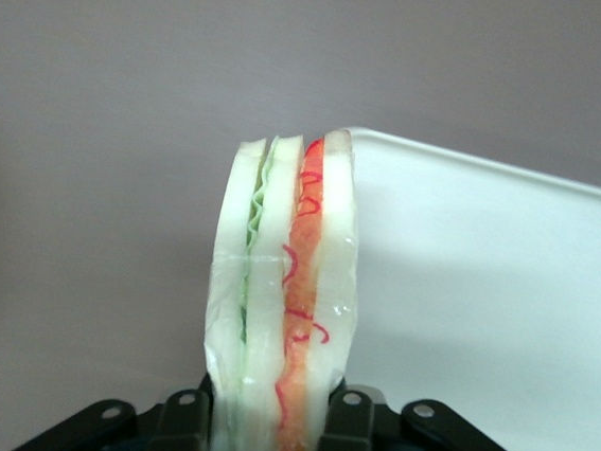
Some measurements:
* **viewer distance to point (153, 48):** 10.4 in
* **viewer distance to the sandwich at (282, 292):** 4.6 in
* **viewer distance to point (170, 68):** 10.5 in
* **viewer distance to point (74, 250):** 11.0 in
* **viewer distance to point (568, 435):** 11.0 in
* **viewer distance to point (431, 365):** 10.8 in
